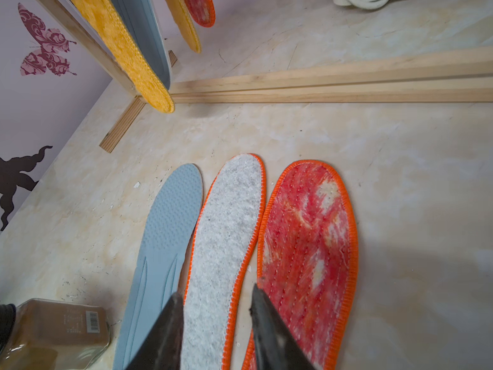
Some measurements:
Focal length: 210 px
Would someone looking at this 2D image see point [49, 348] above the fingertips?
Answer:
No
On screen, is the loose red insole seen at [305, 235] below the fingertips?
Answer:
No
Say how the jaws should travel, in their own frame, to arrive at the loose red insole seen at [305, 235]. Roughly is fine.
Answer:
Right 7 centimeters, then down 3 centimeters, then forward 8 centimeters
